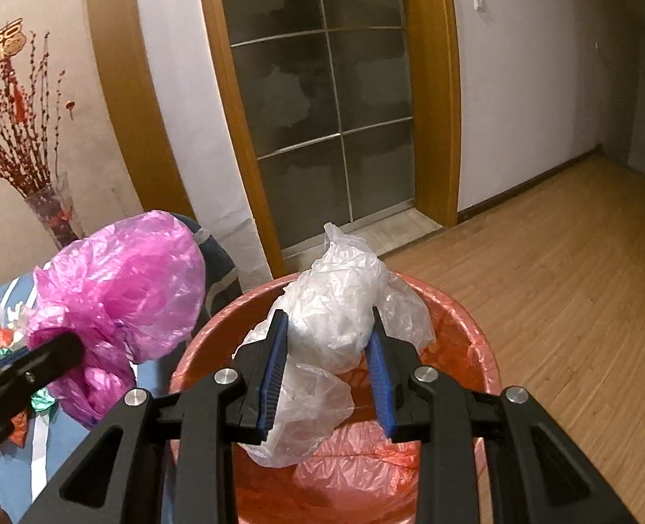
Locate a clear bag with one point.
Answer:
[338,316]

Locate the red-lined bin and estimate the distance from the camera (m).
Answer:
(467,341), 0.236 m

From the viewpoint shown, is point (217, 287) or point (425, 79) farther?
point (425, 79)

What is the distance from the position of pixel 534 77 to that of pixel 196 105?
193.7 centimetres

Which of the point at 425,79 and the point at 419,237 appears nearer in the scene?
the point at 425,79

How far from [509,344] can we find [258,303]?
42.21 inches

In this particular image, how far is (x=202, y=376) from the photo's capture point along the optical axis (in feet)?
0.884

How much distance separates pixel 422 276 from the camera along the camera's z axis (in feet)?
4.495

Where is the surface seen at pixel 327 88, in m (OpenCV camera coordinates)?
(0.019, -0.781, 1.228)

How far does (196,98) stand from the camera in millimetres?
795

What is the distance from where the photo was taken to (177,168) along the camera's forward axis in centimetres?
88.3

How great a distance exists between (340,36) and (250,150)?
2.391ft

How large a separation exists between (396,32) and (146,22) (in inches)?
45.65

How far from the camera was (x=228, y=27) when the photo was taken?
0.909 metres

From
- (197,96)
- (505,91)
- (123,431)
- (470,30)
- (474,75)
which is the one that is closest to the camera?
(123,431)

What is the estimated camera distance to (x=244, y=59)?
1019 mm

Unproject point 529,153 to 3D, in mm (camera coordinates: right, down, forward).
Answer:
(1414, -720, 1647)

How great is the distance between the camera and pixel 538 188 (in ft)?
6.009

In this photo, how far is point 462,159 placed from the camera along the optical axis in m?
1.408
